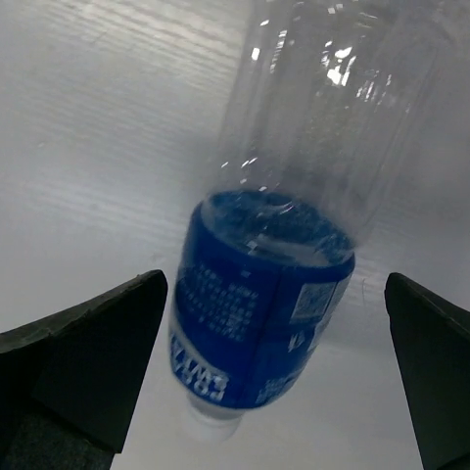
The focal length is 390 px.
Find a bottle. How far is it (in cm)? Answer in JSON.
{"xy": [329, 97], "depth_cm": 15.9}
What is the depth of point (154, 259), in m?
0.190
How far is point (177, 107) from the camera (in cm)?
16.0
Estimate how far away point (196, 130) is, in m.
0.164
